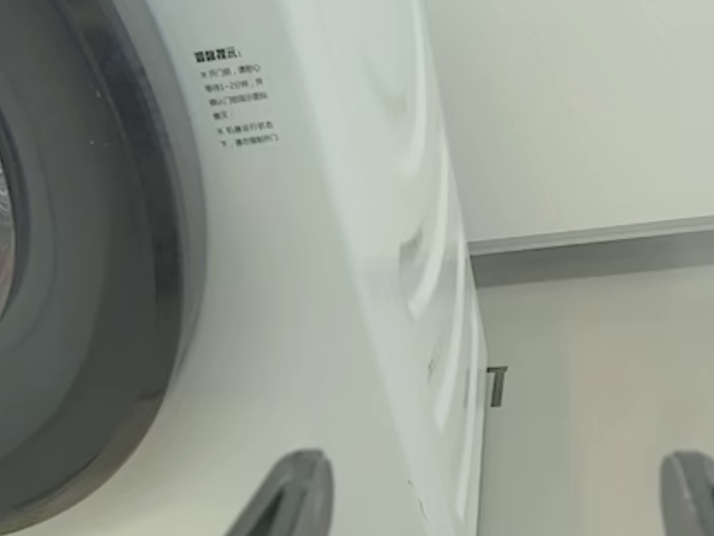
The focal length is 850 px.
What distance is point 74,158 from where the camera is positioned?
1.389 feet

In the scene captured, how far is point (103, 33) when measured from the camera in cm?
39.3

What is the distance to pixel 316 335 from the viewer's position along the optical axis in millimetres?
460

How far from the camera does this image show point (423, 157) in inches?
25.71

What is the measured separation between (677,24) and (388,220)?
0.570 metres

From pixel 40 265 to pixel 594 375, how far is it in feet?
1.921

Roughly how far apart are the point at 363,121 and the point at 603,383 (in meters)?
0.492

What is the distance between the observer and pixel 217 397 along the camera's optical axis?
48.5 centimetres

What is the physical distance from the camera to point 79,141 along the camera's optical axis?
1.360ft

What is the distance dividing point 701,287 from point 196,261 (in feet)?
2.436

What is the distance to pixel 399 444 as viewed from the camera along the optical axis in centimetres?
48.4

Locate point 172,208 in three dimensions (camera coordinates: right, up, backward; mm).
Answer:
(-83, 25, -414)

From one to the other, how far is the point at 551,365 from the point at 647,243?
314 millimetres

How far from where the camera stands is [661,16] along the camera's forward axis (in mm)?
926

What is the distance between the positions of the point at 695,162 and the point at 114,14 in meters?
0.749

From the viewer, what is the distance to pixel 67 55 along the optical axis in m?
0.397

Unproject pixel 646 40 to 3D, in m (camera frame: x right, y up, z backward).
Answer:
(0.308, 0.239, -0.936)

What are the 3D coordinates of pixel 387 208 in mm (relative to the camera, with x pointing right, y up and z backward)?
(18, 33, -506)

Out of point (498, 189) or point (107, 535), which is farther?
point (498, 189)
